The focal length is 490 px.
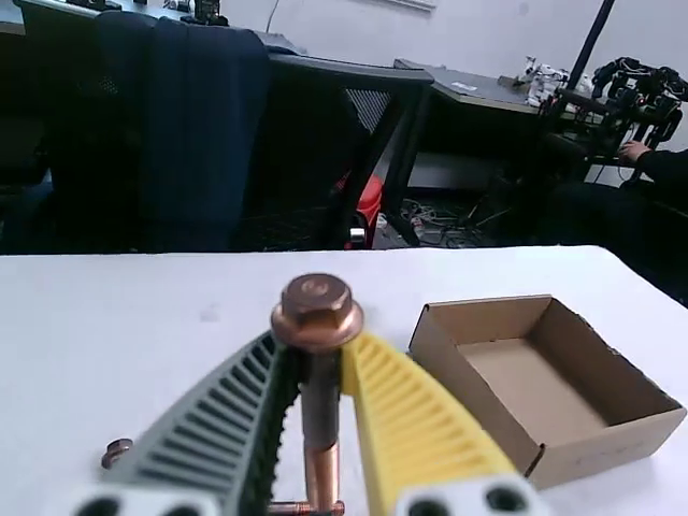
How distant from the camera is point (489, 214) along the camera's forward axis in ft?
6.909

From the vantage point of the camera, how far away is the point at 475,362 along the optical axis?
41.2cm

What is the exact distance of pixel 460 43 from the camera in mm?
2308

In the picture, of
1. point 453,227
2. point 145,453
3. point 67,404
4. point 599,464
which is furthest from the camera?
point 453,227

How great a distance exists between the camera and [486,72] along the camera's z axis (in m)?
2.408

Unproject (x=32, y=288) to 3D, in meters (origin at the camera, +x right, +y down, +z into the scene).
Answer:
(-0.223, 0.026, 0.359)

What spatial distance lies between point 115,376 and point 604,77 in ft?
6.913

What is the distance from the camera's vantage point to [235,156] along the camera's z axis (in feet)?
1.548

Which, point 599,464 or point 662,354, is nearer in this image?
point 599,464

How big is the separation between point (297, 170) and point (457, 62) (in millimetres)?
2004

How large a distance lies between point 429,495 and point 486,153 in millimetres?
2260

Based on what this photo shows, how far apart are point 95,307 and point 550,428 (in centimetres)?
35.2

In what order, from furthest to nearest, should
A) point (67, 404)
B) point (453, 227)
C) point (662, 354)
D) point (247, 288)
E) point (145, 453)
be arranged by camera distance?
point (453, 227) > point (662, 354) > point (247, 288) > point (67, 404) > point (145, 453)

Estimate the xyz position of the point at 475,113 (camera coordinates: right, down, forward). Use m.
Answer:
(0.586, -0.584, 2.048)

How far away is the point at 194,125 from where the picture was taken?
44.8cm

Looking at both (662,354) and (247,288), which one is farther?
(662,354)

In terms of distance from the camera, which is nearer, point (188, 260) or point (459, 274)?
point (188, 260)

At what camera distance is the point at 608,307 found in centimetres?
55.8

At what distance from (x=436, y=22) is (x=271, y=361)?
7.956ft

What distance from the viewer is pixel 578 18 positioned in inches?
92.11

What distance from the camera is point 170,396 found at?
31.3 centimetres

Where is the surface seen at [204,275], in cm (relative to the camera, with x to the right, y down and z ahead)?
(-11.3, 2.0, 42.0)

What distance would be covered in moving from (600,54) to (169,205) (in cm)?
259.5
